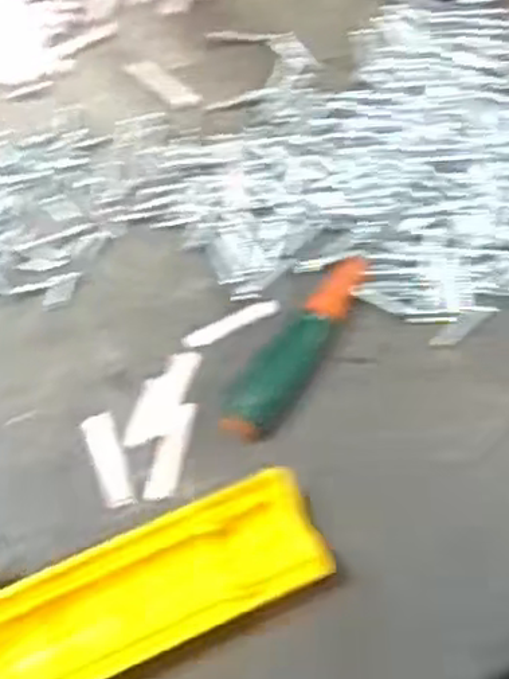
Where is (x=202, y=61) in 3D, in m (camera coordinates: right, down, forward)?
(-0.022, -0.116, 0.348)

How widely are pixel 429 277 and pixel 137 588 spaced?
0.148 m

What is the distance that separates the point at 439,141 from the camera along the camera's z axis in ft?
1.089

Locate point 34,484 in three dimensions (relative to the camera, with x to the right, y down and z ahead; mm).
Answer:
(-74, 49, 289)

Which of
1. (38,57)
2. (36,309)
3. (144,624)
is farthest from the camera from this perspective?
(38,57)

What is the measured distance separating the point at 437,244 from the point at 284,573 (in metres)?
0.132

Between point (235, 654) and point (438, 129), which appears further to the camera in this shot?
point (438, 129)

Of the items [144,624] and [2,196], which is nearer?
[144,624]

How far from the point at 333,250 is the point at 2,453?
0.454 ft

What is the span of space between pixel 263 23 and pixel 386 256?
118 mm

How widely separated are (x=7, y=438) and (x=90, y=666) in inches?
3.13

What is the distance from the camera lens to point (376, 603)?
281 millimetres

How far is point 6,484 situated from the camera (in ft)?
0.949

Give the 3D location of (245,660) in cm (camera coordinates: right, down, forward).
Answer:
(-0.3, 9.8, 27.5)

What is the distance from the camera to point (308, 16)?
356mm

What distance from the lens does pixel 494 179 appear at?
0.329m

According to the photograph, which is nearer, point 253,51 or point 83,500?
point 83,500

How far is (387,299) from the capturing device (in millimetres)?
315

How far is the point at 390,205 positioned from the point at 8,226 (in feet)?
0.471

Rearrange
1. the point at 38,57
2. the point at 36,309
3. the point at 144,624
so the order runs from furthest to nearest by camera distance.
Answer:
the point at 38,57 → the point at 36,309 → the point at 144,624

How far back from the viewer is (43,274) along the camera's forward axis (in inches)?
12.27

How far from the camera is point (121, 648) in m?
0.260

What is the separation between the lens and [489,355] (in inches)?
12.32
